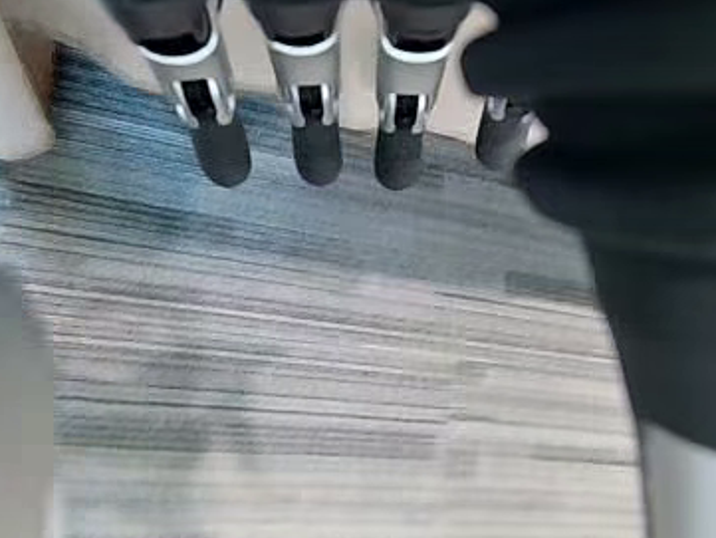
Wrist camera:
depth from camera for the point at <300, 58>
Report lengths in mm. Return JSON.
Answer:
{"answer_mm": 141}
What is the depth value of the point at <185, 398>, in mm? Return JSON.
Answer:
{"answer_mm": 543}
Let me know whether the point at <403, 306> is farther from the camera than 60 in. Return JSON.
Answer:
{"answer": false}
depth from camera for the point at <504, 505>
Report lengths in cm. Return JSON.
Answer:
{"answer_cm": 65.5}
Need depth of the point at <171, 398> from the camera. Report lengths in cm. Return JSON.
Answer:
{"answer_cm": 53.9}
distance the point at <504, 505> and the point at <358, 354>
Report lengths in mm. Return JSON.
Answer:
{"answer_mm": 235}
